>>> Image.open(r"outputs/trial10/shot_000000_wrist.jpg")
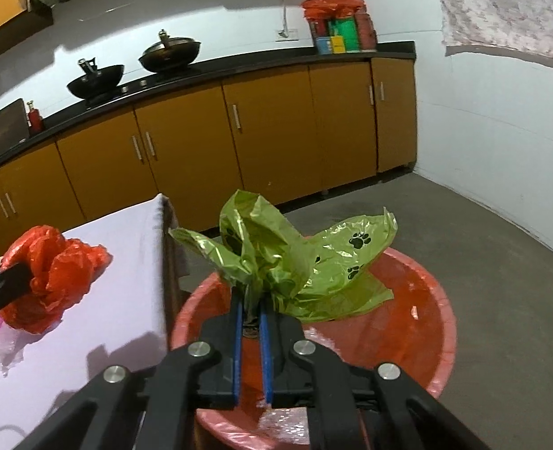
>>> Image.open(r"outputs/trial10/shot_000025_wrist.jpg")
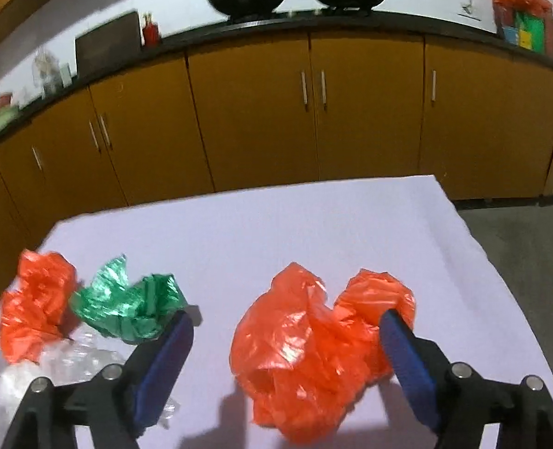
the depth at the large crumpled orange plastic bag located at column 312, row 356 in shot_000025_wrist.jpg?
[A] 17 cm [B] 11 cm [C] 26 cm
[B]
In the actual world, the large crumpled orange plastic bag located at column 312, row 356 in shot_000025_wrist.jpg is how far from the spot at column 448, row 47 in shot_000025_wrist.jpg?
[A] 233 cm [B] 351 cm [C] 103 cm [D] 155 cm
[C]
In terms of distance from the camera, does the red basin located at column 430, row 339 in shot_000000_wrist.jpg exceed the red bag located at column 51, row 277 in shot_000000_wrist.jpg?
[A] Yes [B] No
[A]
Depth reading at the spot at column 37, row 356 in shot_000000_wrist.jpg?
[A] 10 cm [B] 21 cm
[B]
